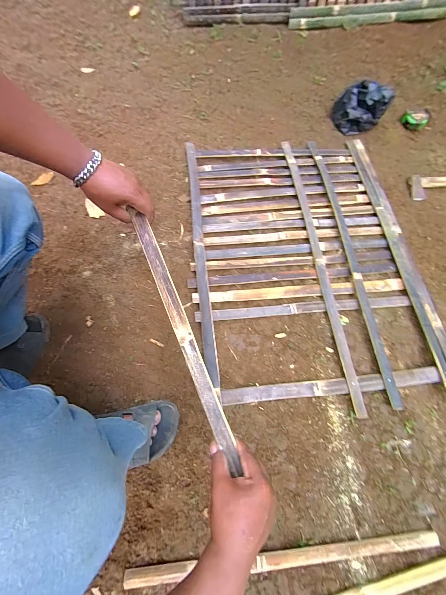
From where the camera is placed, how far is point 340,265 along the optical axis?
2.340ft

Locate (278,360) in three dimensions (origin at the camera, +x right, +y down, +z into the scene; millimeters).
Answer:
(146, 166, 619)

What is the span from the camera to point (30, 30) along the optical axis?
1128 mm

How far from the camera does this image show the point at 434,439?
57.3cm

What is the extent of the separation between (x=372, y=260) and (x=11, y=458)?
85.7 cm

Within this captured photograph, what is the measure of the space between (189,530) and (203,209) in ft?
2.68

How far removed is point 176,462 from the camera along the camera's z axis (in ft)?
1.74

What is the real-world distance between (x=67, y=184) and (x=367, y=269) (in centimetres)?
102.0

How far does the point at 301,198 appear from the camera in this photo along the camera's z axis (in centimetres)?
79.2

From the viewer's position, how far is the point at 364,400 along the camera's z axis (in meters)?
0.59

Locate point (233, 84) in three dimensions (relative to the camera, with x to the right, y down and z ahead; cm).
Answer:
(4.6, -89.7, 98.7)

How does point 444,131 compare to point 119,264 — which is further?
point 444,131

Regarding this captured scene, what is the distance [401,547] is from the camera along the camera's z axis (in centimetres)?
49.2

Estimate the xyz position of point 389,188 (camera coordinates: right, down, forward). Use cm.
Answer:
(60.2, -39.2, 84.6)

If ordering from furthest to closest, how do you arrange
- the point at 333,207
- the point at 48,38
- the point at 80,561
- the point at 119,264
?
the point at 48,38 > the point at 333,207 > the point at 119,264 > the point at 80,561

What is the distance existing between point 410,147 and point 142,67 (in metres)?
1.16

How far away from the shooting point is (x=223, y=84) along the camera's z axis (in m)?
0.99

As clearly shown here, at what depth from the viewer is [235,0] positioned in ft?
3.58

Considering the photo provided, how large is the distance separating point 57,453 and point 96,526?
6.0 cm

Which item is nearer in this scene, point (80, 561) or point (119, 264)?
point (80, 561)

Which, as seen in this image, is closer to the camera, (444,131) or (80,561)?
(80,561)

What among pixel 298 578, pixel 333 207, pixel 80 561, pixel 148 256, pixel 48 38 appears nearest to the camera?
pixel 80 561

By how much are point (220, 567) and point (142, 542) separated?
1.102 ft
